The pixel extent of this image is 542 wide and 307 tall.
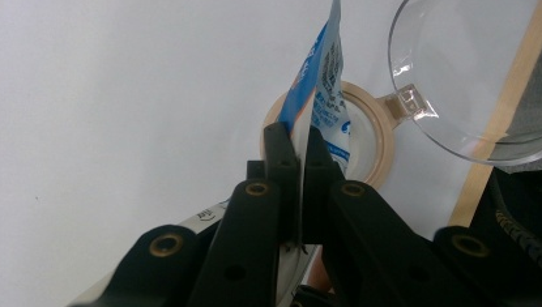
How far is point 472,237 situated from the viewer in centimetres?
6.3

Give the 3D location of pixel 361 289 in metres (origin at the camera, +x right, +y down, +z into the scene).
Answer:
(0.020, 0.031, 0.063)

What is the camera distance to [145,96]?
10.81 inches

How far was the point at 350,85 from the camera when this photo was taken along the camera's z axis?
168mm

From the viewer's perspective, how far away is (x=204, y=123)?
27.0cm

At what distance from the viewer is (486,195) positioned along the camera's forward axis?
26.5 cm

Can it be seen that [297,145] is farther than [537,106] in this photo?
No

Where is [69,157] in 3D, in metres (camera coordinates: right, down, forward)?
(-0.199, 0.004, 0.278)

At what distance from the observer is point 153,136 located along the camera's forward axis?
27.3 cm

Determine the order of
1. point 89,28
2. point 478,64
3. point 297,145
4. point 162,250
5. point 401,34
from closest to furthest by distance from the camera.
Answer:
point 162,250
point 297,145
point 401,34
point 478,64
point 89,28

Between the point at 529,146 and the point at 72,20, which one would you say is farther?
the point at 72,20

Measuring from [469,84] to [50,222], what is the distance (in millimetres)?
422

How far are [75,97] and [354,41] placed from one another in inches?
10.98

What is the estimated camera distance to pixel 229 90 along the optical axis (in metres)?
0.269

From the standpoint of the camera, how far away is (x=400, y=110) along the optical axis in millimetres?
160

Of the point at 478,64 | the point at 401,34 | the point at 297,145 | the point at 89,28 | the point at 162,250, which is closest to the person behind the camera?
the point at 162,250

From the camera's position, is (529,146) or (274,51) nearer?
(529,146)

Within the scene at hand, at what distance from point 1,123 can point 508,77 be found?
19.34 inches

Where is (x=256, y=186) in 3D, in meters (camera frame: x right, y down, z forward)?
(-0.004, 0.009, 0.081)

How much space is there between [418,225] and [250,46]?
8.99 inches

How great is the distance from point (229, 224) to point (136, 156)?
0.241 m

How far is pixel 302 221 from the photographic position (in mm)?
88

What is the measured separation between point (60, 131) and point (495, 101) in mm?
416
